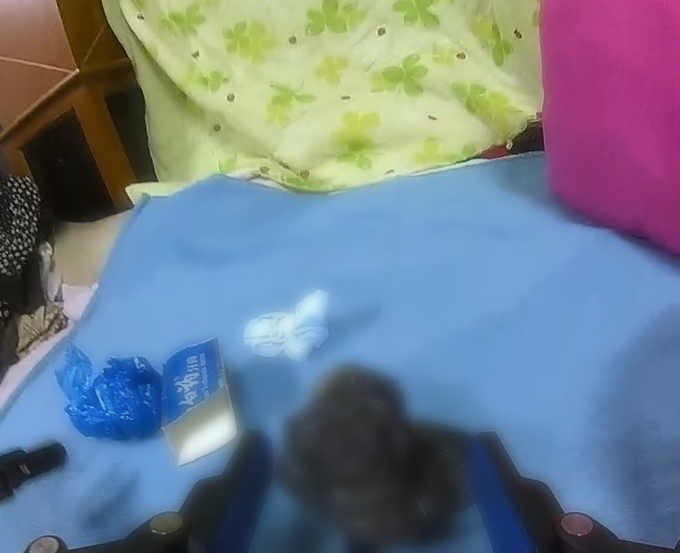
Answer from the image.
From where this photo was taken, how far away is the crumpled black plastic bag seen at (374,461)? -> Roughly 17.2 cm
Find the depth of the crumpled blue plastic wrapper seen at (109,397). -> Roughly 31.5 cm
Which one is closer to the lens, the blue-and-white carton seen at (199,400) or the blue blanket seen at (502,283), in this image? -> The blue-and-white carton
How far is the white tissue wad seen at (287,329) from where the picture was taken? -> Roughly 35.4 cm
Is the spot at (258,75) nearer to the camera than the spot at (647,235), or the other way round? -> The spot at (647,235)
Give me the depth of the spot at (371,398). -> Roughly 21.2 cm
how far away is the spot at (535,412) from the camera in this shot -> Roughly 23.1 cm
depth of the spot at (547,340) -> Roughly 27.5 cm
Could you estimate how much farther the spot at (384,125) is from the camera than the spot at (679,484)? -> Roughly 65.6 cm
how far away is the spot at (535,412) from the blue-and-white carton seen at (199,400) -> Roughly 21.4 cm
